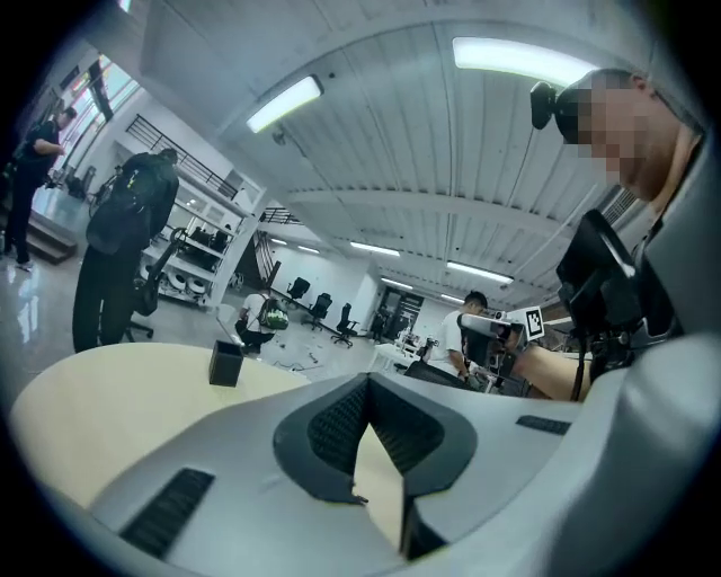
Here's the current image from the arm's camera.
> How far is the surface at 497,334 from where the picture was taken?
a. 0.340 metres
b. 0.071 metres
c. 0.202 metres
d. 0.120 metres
a.
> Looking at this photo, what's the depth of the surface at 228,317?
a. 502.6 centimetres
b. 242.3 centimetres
b.
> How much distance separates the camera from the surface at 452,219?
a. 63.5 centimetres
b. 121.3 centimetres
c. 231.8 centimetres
c.
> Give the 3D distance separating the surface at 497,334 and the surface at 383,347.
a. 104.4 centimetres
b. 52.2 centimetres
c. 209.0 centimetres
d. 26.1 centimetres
c.
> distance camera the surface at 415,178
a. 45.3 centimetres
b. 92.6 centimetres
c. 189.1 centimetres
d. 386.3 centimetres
c.
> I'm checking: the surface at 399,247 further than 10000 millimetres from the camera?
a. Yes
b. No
b.
